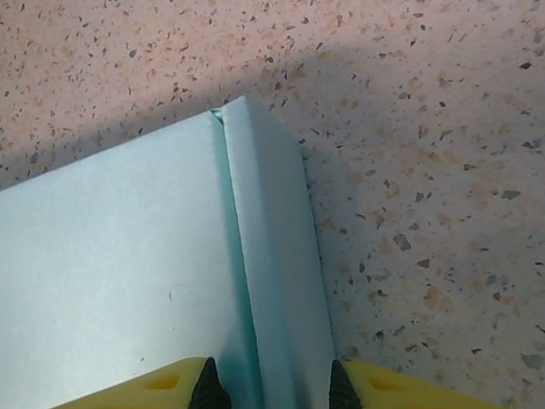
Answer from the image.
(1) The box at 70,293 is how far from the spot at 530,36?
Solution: 13.2 centimeters or so.
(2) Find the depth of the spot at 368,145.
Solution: Approximately 12.8 centimeters.
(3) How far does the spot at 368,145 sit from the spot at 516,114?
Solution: Just about 3.7 centimeters.
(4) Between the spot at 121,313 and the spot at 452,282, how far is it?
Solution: Somewhere around 8.2 centimeters.
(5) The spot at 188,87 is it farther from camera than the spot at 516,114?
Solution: yes
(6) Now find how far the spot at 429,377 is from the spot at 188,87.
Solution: I get 11.7 centimeters.
